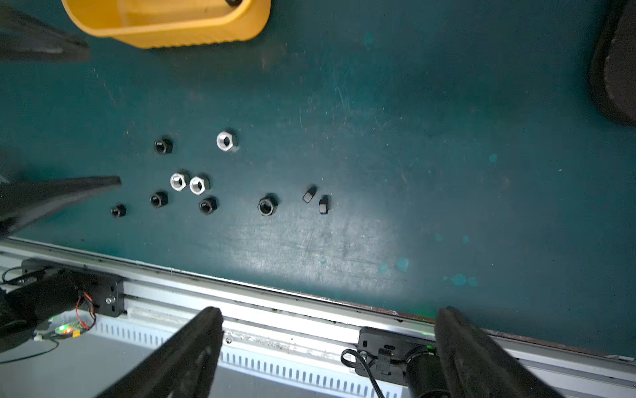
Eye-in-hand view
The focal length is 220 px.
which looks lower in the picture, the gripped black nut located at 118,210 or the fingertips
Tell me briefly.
In the picture, the fingertips appear lower than the gripped black nut located at 118,210.
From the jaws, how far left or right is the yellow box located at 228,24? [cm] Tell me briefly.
Estimate: 10.8 cm to the left.
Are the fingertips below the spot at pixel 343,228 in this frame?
Yes.
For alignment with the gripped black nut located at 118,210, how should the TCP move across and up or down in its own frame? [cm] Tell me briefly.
You'd move 33.1 cm to the left and 9.2 cm down.
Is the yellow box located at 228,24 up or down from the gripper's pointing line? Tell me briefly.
You'd move up.
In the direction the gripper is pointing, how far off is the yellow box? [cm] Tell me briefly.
About 23.7 cm, forward only.
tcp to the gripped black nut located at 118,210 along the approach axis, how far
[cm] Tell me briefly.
Approximately 24.2 cm.
